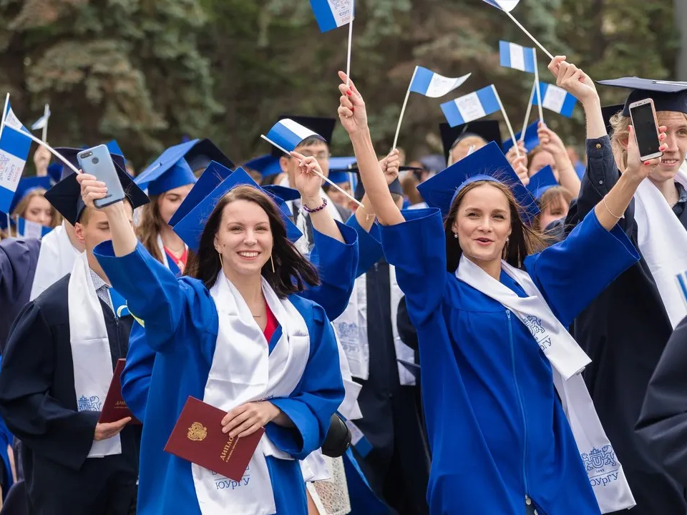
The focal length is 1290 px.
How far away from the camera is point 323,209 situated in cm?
634

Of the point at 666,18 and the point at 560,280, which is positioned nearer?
the point at 560,280

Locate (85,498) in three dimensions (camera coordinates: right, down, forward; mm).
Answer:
(-1302, 1216, 6574)

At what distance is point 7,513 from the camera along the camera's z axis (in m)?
7.08

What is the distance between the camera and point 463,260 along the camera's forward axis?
5691 millimetres

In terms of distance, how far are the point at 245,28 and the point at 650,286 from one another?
2126 cm

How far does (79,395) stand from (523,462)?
8.17 feet

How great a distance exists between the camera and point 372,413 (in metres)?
8.94

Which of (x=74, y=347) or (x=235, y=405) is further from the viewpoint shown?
(x=74, y=347)

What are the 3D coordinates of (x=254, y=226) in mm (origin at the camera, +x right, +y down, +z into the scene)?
(-375, -131, 5462)

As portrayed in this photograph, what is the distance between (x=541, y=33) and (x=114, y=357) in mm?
16723

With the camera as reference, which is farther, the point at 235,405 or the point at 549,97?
the point at 549,97

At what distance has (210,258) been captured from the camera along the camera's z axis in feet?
18.4

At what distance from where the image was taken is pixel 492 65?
22.4 meters

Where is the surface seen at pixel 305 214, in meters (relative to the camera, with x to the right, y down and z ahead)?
(-0.22, -0.25, 7.47)

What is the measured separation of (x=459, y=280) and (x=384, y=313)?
342cm

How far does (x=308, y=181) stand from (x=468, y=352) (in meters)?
1.34

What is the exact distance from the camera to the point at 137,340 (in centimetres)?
565

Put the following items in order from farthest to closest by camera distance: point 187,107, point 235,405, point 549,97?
point 187,107 > point 549,97 > point 235,405

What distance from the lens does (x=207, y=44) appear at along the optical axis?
85.2ft

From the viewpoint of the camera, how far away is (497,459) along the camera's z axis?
5.34 metres

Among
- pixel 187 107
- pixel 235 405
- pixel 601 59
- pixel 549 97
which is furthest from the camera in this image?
pixel 601 59

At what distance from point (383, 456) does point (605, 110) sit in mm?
2845
